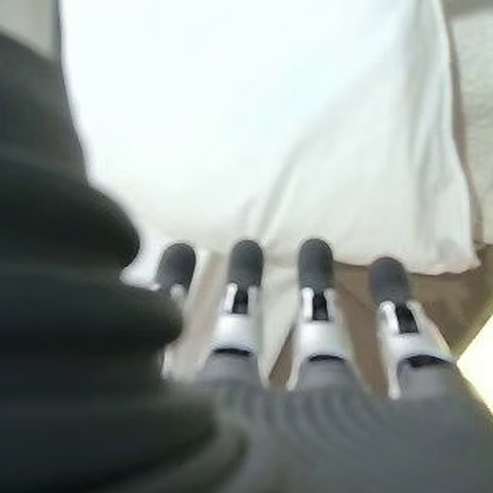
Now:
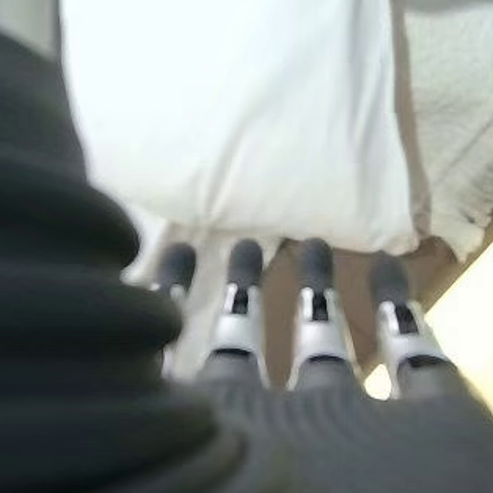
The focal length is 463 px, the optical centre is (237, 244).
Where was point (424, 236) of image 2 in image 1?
[481, 245]
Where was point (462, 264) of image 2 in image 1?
out of view
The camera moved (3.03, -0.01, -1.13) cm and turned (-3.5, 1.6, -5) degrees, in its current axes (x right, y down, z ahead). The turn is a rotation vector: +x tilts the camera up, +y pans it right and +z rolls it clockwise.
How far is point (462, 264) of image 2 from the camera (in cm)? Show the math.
Match in image 1: out of view, so can't triangulate
Estimated depth ≈ 46.9 cm
